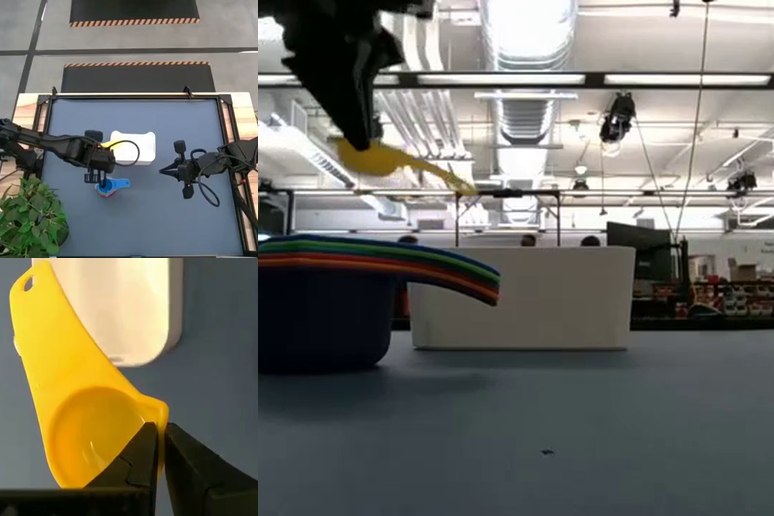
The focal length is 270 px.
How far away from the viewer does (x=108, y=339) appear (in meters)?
0.282

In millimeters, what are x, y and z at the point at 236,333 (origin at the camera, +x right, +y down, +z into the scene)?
(98, -49, 237)

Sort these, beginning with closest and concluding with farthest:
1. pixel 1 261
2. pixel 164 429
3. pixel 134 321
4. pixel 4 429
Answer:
pixel 164 429
pixel 134 321
pixel 1 261
pixel 4 429

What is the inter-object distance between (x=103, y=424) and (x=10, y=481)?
314mm

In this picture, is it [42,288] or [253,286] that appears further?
[253,286]

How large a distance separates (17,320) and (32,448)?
0.247m

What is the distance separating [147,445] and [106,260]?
24.3 cm

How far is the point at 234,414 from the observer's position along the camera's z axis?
247 mm

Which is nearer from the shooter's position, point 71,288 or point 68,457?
point 68,457

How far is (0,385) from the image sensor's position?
0.354 m

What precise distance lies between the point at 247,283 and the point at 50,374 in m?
0.194

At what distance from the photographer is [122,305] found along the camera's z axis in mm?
272

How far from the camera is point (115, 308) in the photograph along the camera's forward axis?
275 mm

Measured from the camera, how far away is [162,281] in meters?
0.251

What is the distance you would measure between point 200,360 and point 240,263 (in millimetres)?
91

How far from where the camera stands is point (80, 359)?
121mm

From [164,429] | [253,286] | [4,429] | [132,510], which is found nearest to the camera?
[132,510]

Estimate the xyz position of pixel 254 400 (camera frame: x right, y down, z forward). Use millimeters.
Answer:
(115, 12, 239)

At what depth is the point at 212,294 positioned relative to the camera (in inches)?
9.46

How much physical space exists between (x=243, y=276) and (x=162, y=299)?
0.073 m

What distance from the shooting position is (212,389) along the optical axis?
25.2 centimetres

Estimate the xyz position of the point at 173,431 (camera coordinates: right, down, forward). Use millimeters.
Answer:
(16, 16, 94)
